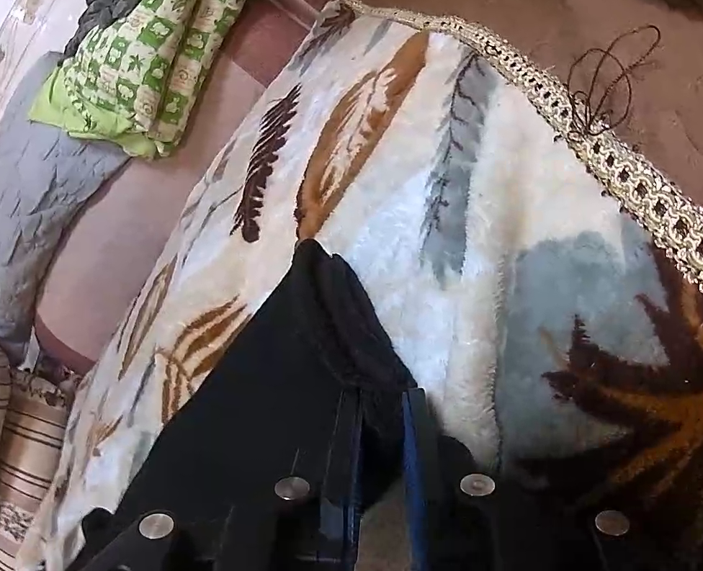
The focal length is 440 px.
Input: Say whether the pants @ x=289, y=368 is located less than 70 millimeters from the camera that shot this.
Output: no
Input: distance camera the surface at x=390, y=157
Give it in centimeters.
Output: around 21.9 centimeters
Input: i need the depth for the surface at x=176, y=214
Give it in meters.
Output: around 0.672 meters
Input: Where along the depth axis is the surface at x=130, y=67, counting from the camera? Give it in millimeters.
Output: around 487 millimeters
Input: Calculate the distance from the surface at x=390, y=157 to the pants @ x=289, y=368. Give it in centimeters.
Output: around 11.6 centimeters
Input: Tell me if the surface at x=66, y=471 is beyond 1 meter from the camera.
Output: no
